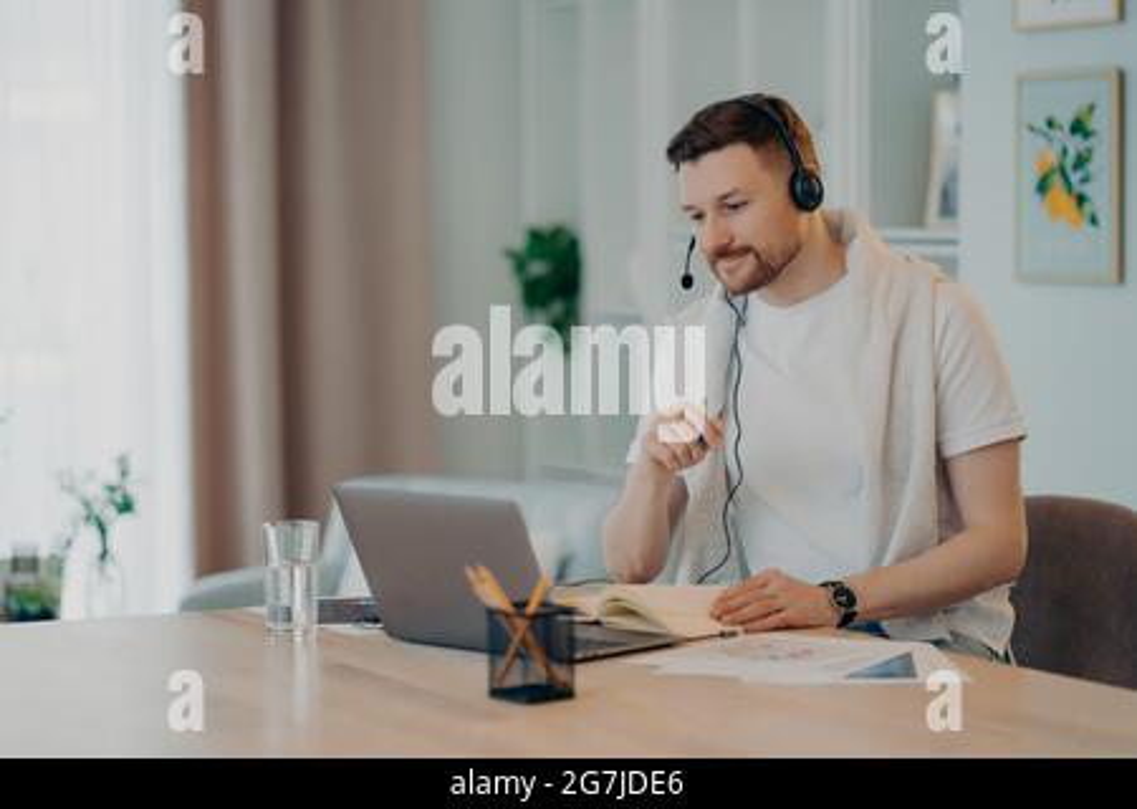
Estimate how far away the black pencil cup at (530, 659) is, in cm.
180.7
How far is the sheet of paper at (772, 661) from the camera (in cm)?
196.7
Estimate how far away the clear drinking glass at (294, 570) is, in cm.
219.7
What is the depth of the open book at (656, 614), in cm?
216.6
